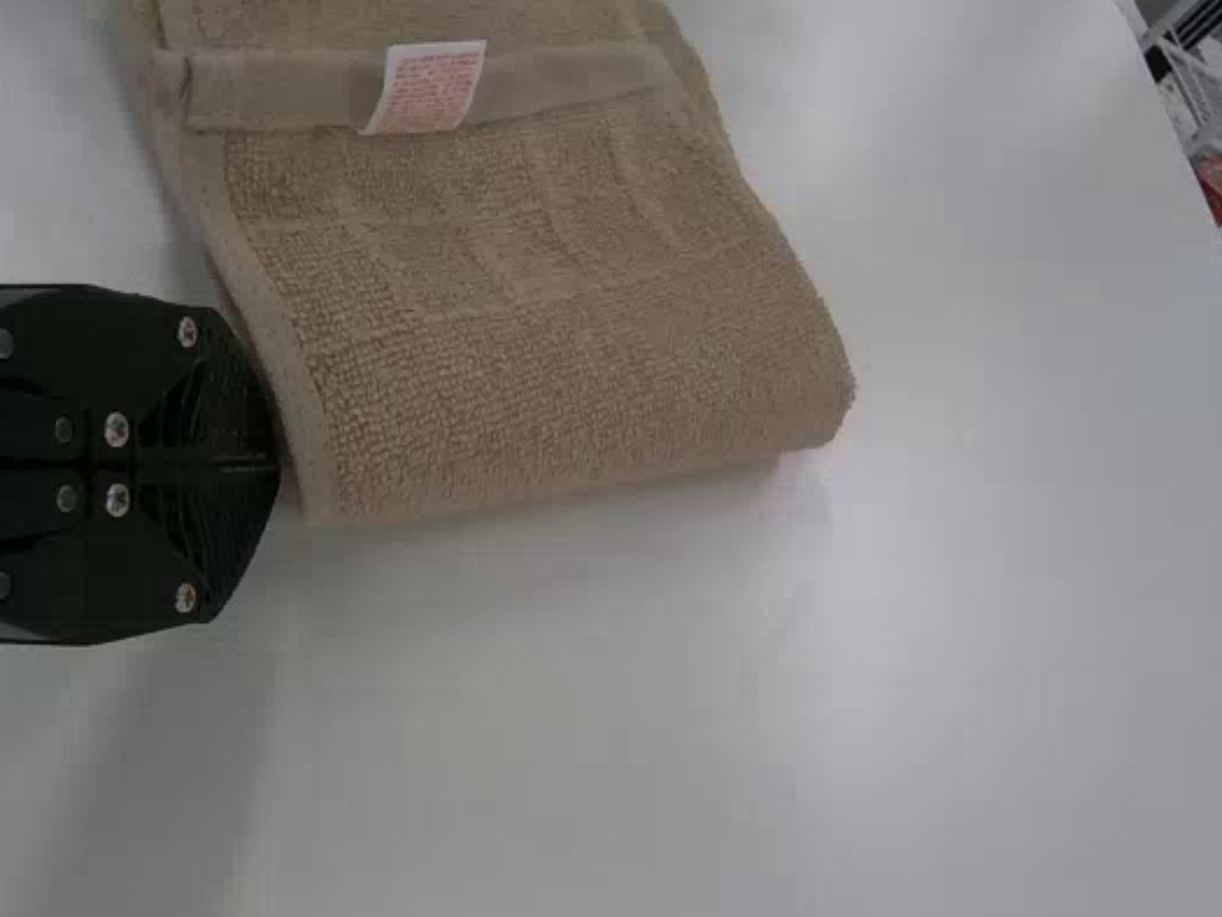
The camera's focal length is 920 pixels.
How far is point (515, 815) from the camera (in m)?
0.20
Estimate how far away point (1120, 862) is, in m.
0.26
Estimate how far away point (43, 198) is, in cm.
23.6
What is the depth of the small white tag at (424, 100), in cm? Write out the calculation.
Physical size: about 2.5 cm
Endpoints: (422, 45), (426, 131)
Size in pixels = sqrt((426 - 422)^2 + (131 - 45)^2) = 86 px
Distance = focal length * physical size / size in pixels = 920 * 2.5 / 86 = 26.7 cm
